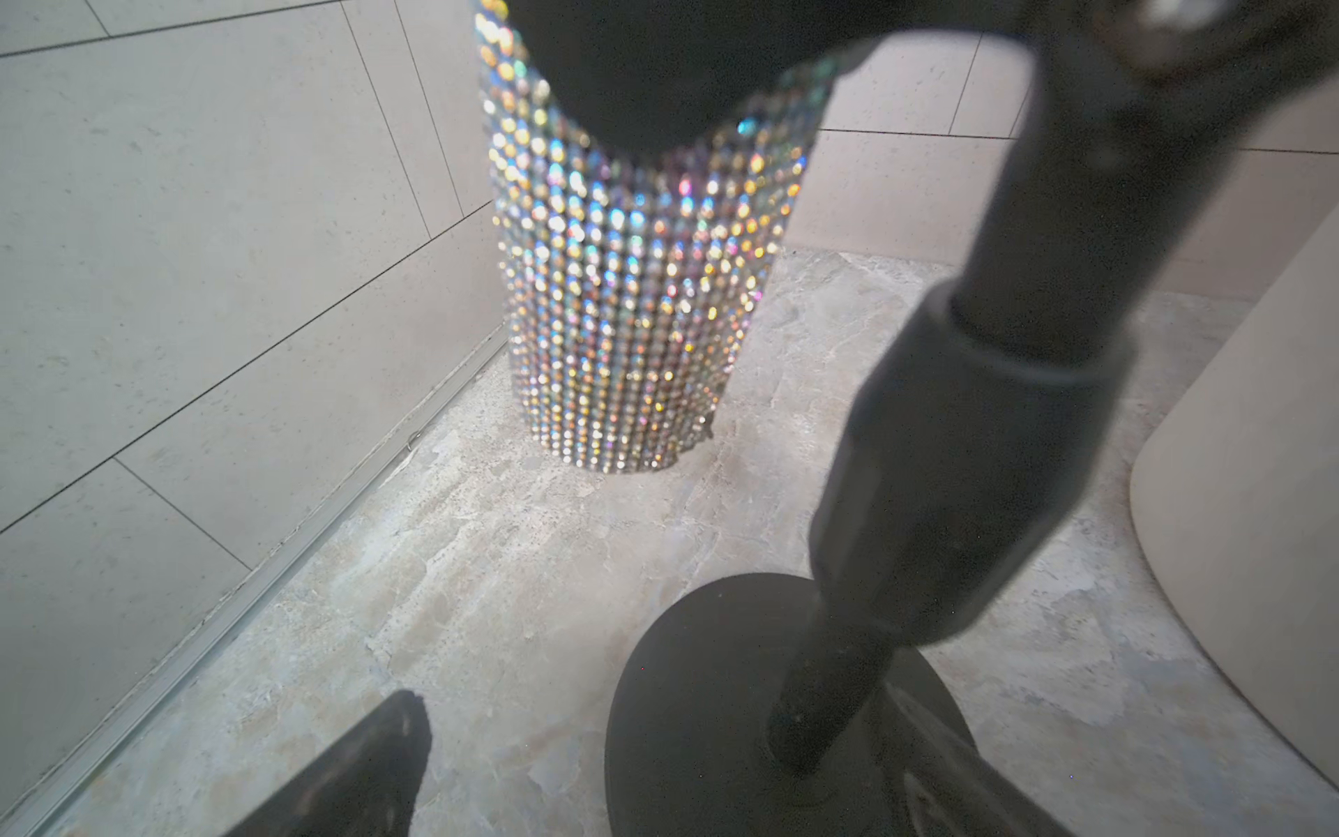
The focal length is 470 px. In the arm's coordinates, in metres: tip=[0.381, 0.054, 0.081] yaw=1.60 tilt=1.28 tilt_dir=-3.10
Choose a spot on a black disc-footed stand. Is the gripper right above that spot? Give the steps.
Black disc-footed stand: pixel (724, 690)
Going straight down, the gripper lands at: (661, 781)
Offset right in the image ≈ 0.021 m
Offset up in the image ≈ 0.021 m
Image right, in the arm's axes = (cos(yaw), sin(yaw)) = (cos(1.60), sin(1.60)) = (-0.029, 1.000)
Image up, in the arm's axes = (-sin(yaw), cos(yaw)) = (-1.000, -0.029)
Move = offset right * image right + offset up * image up = 0.021 * (-0.029, 1.000) + 0.021 * (-1.000, -0.029) = (-0.022, 0.020) m
Target = tip + move = (0.381, 0.054) + (-0.022, 0.020) = (0.359, 0.074) m
Distance to move = sqrt((-0.022)^2 + 0.020^2) = 0.030 m
Lined up (within 0.02 m)? 0.030 >= 0.02, so no
